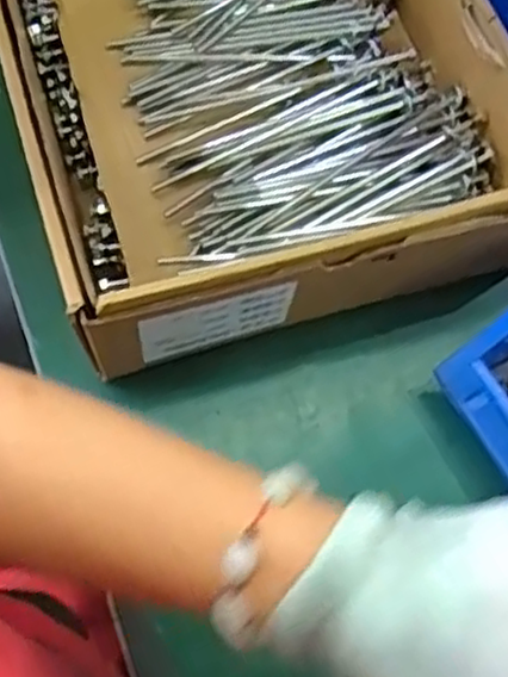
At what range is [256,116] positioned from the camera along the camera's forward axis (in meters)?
0.493

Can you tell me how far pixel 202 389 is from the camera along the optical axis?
1.601 feet

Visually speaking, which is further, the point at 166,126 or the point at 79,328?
the point at 166,126

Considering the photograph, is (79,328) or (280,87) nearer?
(79,328)

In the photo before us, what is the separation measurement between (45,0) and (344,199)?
0.231 metres

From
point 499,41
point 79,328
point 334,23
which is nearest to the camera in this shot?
point 79,328

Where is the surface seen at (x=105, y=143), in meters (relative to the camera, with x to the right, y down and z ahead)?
(-0.086, -0.113, 0.488)

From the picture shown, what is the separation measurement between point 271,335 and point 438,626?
271mm

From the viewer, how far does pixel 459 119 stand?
49.4 cm

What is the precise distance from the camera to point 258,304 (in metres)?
0.437

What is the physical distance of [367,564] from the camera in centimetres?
24.5

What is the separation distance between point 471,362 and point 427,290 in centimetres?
7.0

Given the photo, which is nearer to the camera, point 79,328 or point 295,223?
point 79,328

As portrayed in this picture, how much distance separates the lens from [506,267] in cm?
49.7

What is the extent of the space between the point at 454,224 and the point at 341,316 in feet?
0.319

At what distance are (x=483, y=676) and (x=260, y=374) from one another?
280mm

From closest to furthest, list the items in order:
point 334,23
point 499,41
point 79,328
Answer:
point 79,328 → point 499,41 → point 334,23

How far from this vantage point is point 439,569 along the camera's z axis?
240mm

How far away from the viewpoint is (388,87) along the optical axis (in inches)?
19.75

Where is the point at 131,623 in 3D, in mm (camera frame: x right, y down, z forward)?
(-61, 142, 434)

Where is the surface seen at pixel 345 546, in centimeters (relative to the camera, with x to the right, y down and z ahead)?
(2.6, 5.9, 24.8)

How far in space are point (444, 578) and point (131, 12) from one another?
1.328 feet

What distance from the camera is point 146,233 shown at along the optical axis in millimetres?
468
